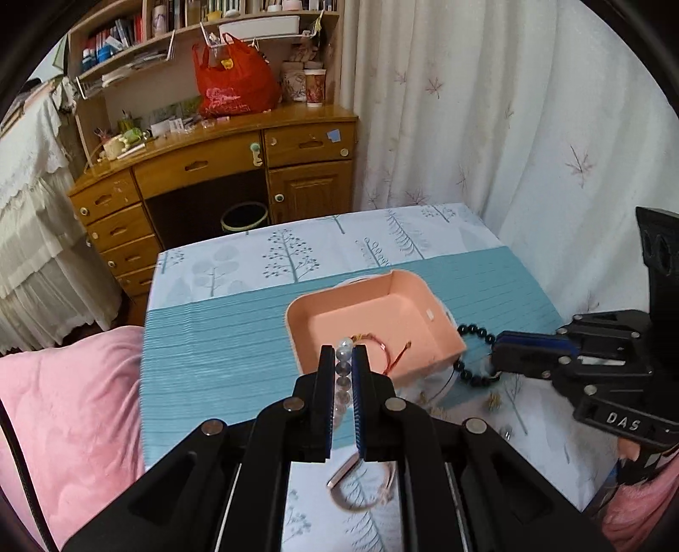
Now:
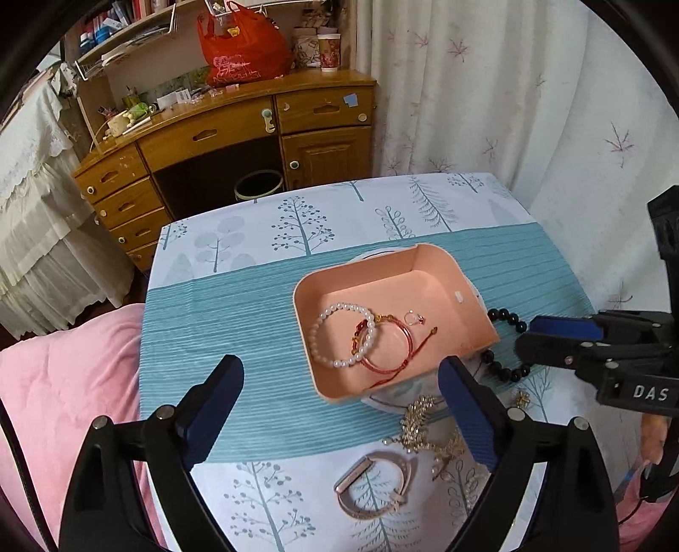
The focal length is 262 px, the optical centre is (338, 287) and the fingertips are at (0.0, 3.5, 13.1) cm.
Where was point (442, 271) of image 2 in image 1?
[416, 294]
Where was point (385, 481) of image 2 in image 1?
[372, 478]
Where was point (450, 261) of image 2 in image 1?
[422, 285]
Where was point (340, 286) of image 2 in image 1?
[326, 309]
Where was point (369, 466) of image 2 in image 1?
[356, 463]
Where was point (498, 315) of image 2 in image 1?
[468, 330]
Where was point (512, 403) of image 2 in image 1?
[485, 406]
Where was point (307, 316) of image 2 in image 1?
[298, 334]
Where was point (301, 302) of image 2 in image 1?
[292, 322]
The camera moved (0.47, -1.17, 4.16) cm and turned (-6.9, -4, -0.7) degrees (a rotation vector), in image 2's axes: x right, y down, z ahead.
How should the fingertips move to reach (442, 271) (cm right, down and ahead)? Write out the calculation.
In image 1: (416, 294)
Lens distortion: small
Without the rotation = (416, 294) rotated by (6.9, 4, 0.7) degrees = (437, 263)
Disparity in y = 263 - 271 = -8 px, too small to triangulate
Depth ≈ 28.7 cm
Right of the camera ≈ 12.1 cm
Down from the camera ≈ -1.9 cm
Offset = (right, down, depth) - fingertips = (12.1, -1.9, 28.7) - (0.0, 3.5, 13.1) = (12.1, -5.4, 15.6) cm
Between the fingers? no
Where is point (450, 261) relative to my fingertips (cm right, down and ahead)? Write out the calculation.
In image 1: (422, 285)
Lens distortion: small
Without the rotation = (422, 285) rotated by (6.9, 4, 0.7) degrees = (444, 254)
Disparity in y = 254 - 261 = -7 px, too small to triangulate
Depth ≈ 26.8 cm
Right of the camera ≈ 12.4 cm
Down from the camera ≈ -2.9 cm
Offset = (right, down, depth) - fingertips = (12.4, -2.9, 26.8) - (0.0, 3.5, 13.1) = (12.4, -6.4, 13.7) cm
Between the fingers? no
